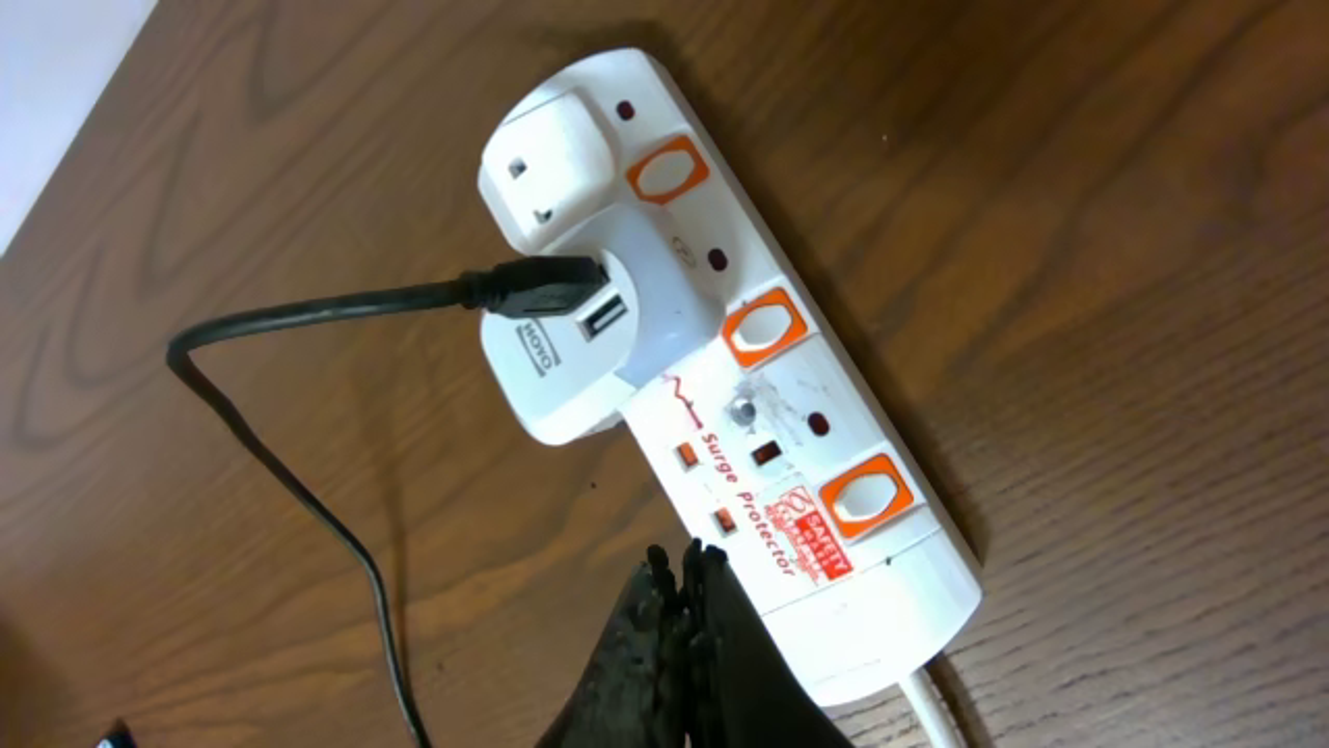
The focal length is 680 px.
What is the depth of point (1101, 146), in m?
0.172
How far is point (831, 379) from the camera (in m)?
0.186
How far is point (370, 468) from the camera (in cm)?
30.1
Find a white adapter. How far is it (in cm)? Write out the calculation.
Position in the image: (574, 154)
Endpoints: (510, 113), (875, 691)
Size in pixels = √((875 - 510)² + (691 - 113)²) = 684 px
Physical size ≈ 20.4 cm
Distance = focal length × physical size / size in pixels = 680 × 20.4 / 684 = 20.3 cm
